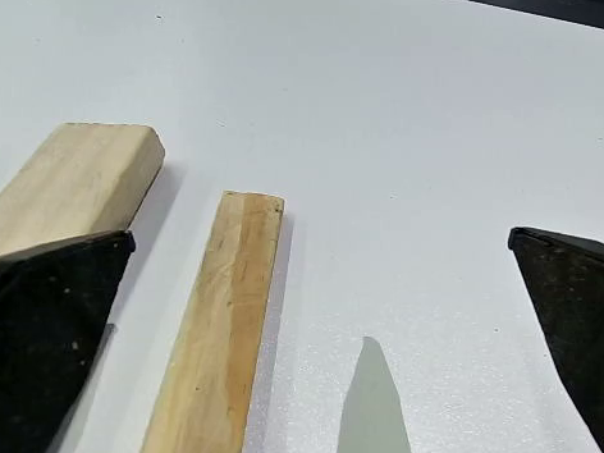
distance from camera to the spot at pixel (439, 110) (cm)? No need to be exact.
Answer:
23 centimeters
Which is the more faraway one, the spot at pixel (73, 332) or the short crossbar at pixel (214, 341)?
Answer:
The short crossbar at pixel (214, 341)
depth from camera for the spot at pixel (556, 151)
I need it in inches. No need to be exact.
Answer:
9 inches
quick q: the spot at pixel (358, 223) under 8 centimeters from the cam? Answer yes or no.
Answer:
No
